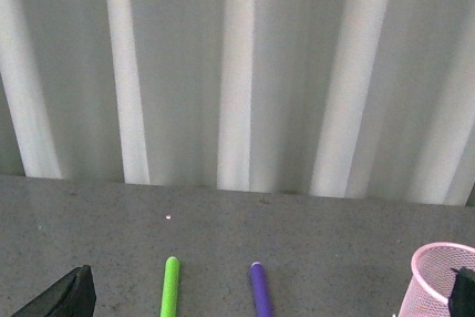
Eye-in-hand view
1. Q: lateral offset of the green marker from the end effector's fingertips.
left 6.9 centimeters
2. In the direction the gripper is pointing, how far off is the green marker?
about 24.4 centimeters
